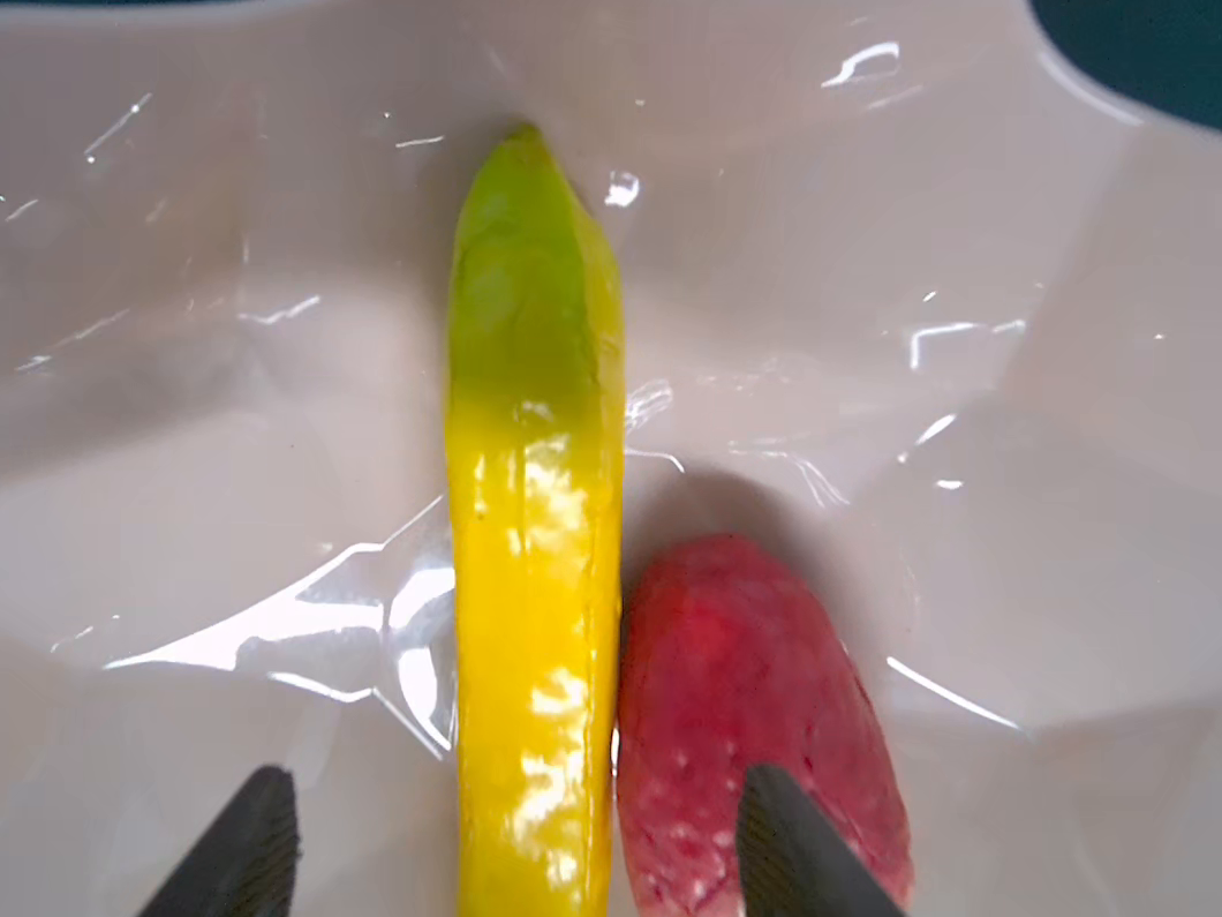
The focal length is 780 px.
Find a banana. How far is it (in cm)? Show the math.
Location: (532, 550)
Endpoints: (454, 611), (619, 611)
Apparent size = 619 - 454 = 165 px
Real size ≈ 2.6 cm
Distance from the camera = focal length × real size / apparent size = 780 × 2.6 / 165 = 12.3 cm
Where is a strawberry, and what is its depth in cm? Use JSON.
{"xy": [738, 671], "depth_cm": 13.3}
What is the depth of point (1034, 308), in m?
0.130
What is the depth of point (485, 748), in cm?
12.9
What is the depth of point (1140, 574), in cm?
12.9
